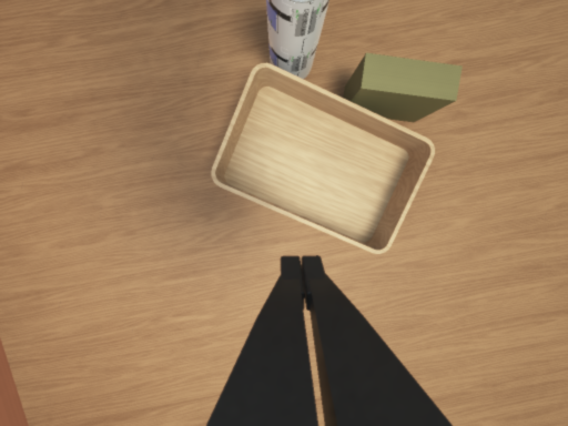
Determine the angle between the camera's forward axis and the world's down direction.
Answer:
5°.
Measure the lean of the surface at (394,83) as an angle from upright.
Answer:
90°.
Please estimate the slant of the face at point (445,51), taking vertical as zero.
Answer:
90°.
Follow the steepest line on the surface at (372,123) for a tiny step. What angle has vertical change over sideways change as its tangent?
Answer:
89°.
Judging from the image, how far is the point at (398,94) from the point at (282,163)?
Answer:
14.6 cm.
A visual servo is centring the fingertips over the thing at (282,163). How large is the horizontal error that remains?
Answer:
8.1 cm.
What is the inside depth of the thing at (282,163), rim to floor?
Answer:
4.5 cm.
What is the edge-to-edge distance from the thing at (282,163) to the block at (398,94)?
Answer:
0.5 cm.
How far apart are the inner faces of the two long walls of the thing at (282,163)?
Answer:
13.3 cm.
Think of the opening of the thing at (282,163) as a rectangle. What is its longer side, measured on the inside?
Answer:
21.3 cm.
